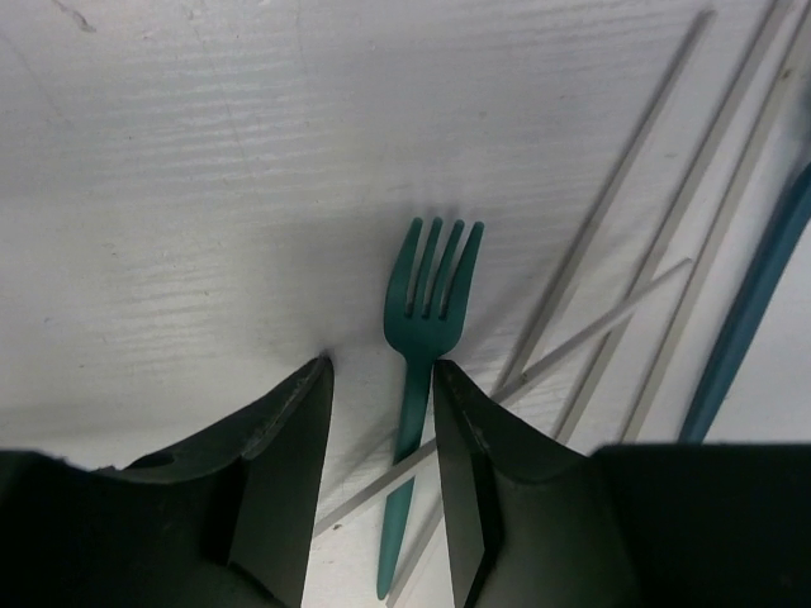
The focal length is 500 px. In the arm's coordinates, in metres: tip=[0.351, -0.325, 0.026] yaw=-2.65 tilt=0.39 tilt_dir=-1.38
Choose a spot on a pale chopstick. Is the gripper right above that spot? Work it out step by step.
Pale chopstick: pixel (596, 332)
Going straight down, the gripper lands at: (382, 366)
Error right in the picture ≈ 0.064 m
Error up in the picture ≈ 0.010 m
Picture right, in the arm's axes = (cos(yaw), sin(yaw)) = (cos(-2.65), sin(-2.65)) = (-0.882, -0.472)
Picture up, in the arm's axes = (-sin(yaw), cos(yaw)) = (0.472, -0.882)
Move = error right × picture right + error up × picture up = 0.064 × (-0.882, -0.472) + 0.010 × (0.472, -0.882) = (-0.052, -0.039) m
Goal = tip + move = (0.351, -0.325) + (-0.052, -0.039) = (0.299, -0.364) m
Length of the move = √((-0.052)² + (-0.039)²) = 0.065 m
Lined up (within 0.02 m)? 0.065 ≥ 0.02, so no
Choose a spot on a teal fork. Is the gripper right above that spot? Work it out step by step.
Teal fork: pixel (423, 317)
Going straight down, the gripper lands at: (382, 366)
Error right in the picture ≈ 0.013 m
Error up in the picture ≈ 0.017 m
Picture right, in the arm's axes = (cos(yaw), sin(yaw)) = (cos(-2.65), sin(-2.65)) = (-0.882, -0.472)
Picture up, in the arm's axes = (-sin(yaw), cos(yaw)) = (0.472, -0.882)
Move = error right × picture right + error up × picture up = 0.013 × (-0.882, -0.472) + 0.017 × (0.472, -0.882) = (-0.003, -0.021) m
Goal = tip + move = (0.351, -0.325) + (-0.003, -0.021) = (0.348, -0.346) m
Length of the move = √((-0.003)² + (-0.021)²) = 0.021 m
Lined up (within 0.02 m)? 0.021 ≥ 0.02, so no
